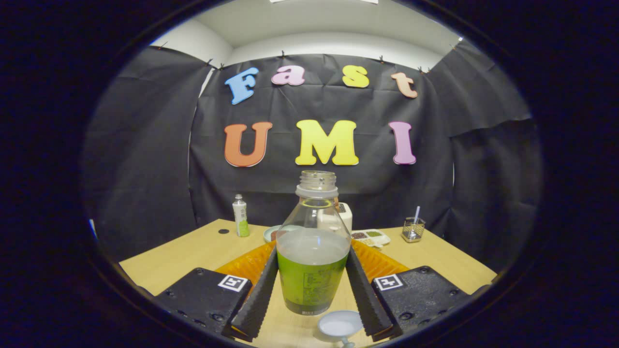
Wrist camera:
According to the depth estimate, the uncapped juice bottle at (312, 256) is 9 centimetres from the camera.
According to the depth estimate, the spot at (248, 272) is 8 centimetres from the camera.
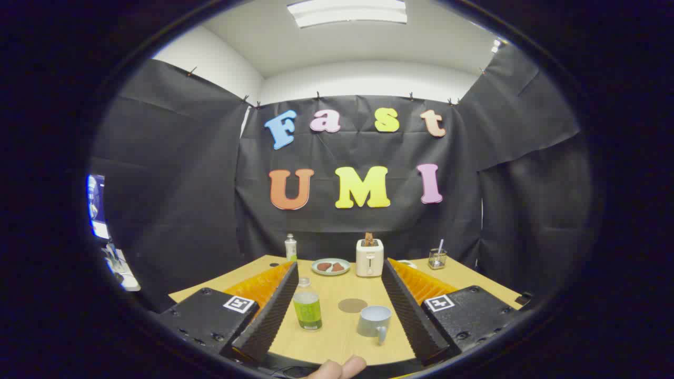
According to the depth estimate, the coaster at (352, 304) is 45 centimetres from the camera.
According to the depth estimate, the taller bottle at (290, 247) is 81 centimetres from the camera.
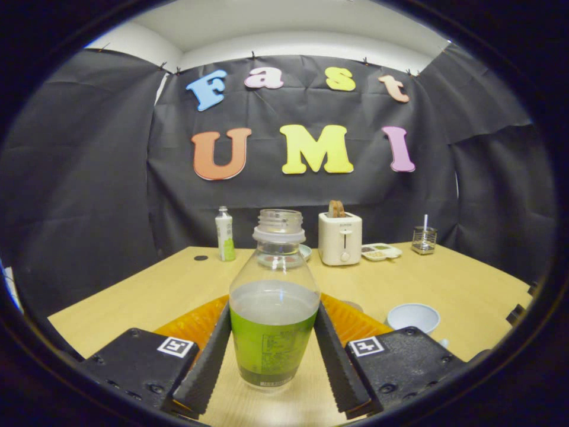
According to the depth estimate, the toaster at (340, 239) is 56 centimetres from the camera.
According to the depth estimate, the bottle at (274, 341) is 9 centimetres from the camera.
